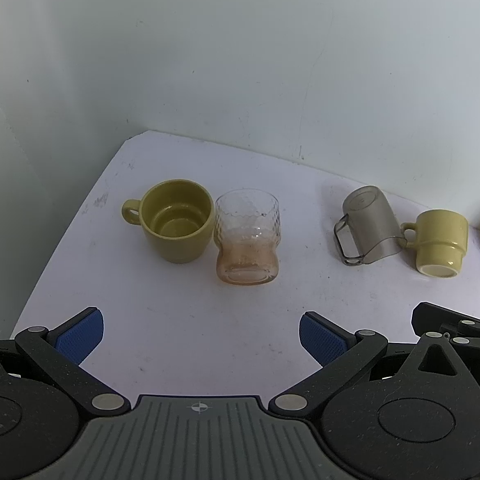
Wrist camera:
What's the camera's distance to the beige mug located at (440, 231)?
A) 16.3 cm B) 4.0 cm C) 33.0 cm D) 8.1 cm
C) 33.0 cm

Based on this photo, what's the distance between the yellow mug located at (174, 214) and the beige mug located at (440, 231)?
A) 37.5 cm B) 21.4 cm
A) 37.5 cm

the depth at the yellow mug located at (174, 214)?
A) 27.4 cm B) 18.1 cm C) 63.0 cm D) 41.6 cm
D) 41.6 cm

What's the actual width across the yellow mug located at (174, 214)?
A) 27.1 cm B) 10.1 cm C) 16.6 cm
B) 10.1 cm

